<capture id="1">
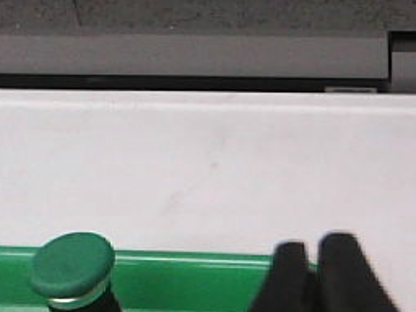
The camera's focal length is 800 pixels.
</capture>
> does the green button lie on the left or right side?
left
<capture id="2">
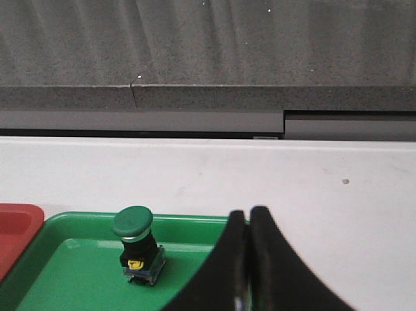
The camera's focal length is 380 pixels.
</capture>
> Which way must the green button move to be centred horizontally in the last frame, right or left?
right
